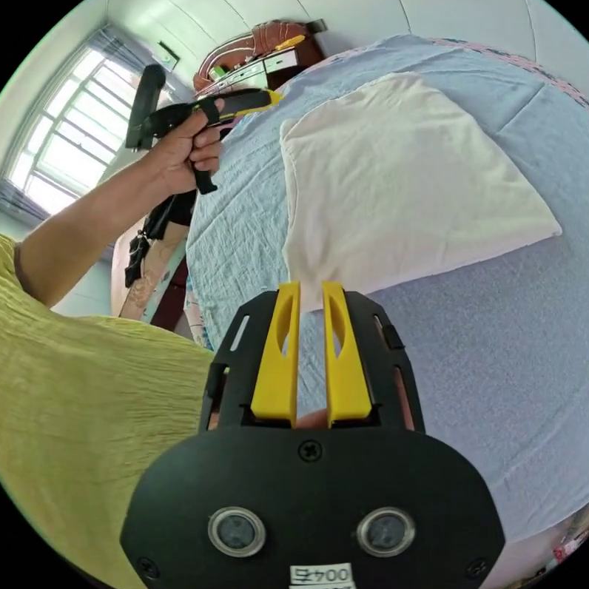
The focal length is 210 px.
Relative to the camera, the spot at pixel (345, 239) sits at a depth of 19.0 cm.
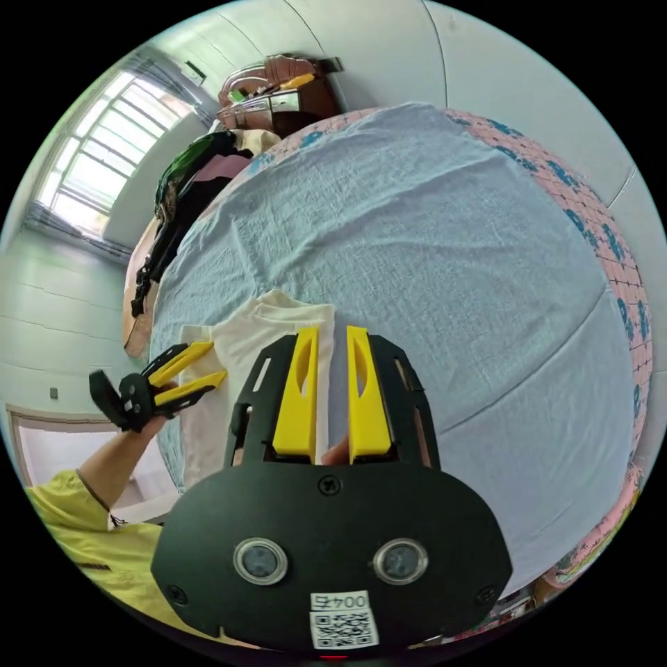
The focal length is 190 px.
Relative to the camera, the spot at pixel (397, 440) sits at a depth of 6.0 cm.
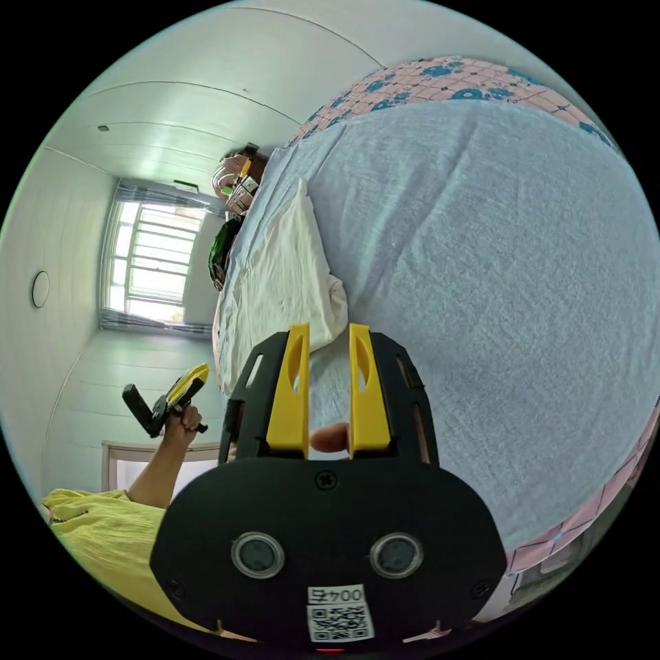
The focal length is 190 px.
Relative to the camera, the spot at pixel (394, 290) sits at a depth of 16.1 cm.
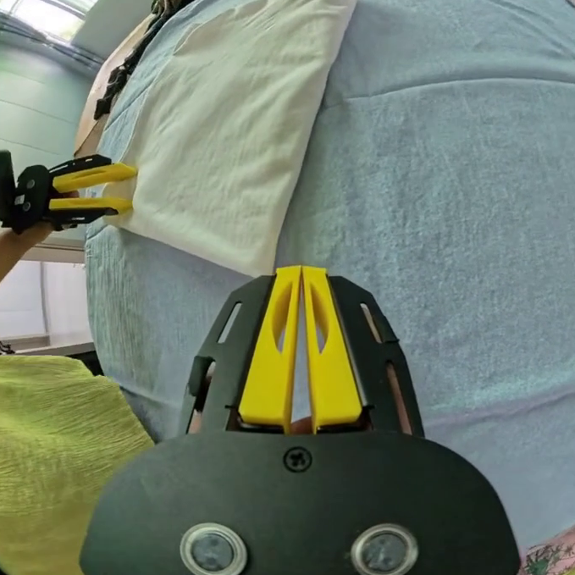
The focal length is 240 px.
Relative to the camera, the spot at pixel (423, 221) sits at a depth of 14.1 cm.
